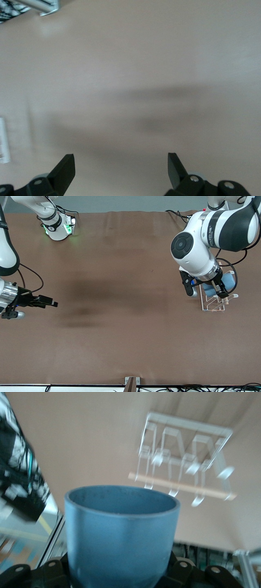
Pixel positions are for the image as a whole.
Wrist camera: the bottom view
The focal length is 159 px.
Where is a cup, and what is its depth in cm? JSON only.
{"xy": [122, 534], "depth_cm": 9.7}
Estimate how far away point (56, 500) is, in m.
0.856
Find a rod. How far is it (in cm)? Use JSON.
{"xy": [179, 485], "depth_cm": 35.8}
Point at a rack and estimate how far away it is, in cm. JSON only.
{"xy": [185, 453], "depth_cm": 49.7}
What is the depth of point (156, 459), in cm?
53.5
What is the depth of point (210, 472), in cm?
54.1
